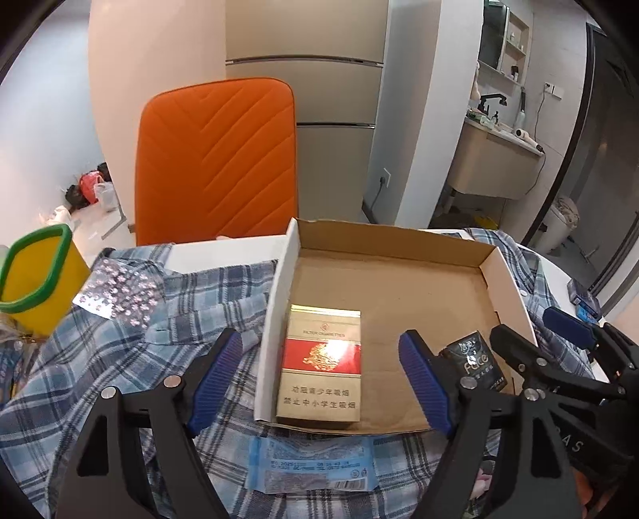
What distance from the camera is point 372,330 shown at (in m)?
0.204

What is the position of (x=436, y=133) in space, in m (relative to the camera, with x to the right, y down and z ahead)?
(0.521, -0.589, 0.880)

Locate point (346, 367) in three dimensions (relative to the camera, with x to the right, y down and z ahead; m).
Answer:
(0.019, 0.070, 0.160)

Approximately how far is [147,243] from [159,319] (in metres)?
0.390

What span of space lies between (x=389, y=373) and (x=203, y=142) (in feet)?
1.493

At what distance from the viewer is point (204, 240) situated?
48.9 cm

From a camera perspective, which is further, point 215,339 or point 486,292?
point 486,292

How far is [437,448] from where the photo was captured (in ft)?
0.448

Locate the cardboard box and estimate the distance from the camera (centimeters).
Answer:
(507, 288), 20.6 centimeters

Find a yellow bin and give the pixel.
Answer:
(34,289)

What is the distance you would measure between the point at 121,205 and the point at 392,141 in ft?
5.697

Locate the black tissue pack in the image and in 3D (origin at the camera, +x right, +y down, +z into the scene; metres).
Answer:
[477, 365], at (0.133, 0.083, 0.162)

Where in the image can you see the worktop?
[224, 249]

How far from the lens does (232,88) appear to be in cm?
32.4

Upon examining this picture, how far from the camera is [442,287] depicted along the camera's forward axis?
239 mm

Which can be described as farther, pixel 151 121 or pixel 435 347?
pixel 151 121

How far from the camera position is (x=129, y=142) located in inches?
37.87

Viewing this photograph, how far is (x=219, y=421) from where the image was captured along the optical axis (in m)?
0.146

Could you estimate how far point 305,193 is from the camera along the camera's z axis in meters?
0.939

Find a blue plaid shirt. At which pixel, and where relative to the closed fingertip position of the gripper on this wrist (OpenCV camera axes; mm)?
(119, 351), offset (-167, 37, 16)

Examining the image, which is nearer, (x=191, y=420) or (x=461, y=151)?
(x=191, y=420)

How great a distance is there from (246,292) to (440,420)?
198 mm

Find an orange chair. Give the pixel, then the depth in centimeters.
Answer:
[217,159], 39.1 centimeters
